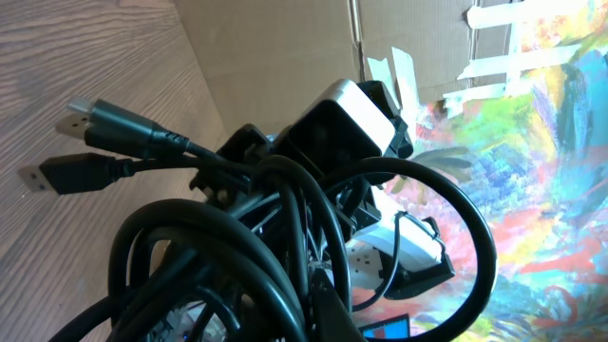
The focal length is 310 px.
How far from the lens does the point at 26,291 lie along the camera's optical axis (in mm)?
297

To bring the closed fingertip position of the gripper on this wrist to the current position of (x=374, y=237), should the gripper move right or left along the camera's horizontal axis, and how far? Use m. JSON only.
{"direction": "right", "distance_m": 0.085}

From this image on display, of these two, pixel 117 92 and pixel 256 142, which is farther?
pixel 117 92

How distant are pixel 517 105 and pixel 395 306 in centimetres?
111.6

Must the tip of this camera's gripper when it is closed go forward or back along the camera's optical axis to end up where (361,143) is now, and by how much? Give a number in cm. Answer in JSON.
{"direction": "forward", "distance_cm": 6.1}

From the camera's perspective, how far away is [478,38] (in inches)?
32.48

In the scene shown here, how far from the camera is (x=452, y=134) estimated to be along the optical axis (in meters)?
1.000

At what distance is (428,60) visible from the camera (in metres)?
0.855

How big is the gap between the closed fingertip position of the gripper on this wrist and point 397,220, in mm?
311

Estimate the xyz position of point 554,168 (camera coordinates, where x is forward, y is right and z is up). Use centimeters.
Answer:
(108.9, 88.8, 1.0)

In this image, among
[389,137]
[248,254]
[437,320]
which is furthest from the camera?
[437,320]

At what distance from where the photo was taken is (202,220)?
0.079m

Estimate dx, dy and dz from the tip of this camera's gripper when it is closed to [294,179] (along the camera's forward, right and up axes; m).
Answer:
(0.008, -0.003, 0.031)

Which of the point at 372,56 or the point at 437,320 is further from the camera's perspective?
the point at 437,320

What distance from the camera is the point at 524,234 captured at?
1282mm

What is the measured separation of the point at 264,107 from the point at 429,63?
1.599 feet

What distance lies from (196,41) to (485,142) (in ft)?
3.099

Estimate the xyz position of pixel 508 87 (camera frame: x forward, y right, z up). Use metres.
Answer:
(0.910, 0.606, 0.248)

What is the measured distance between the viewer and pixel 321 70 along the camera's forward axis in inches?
33.98

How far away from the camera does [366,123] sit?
0.507ft

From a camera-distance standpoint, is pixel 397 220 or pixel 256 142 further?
pixel 397 220

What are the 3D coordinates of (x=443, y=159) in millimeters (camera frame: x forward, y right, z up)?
(1056, 474, 42)

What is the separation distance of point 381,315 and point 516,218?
2.705 feet

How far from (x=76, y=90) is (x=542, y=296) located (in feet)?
6.647

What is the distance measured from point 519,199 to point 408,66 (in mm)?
731

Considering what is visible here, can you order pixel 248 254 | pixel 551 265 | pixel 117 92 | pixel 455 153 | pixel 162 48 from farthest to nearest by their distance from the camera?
pixel 551 265 → pixel 455 153 → pixel 162 48 → pixel 117 92 → pixel 248 254

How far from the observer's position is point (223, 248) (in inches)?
2.95
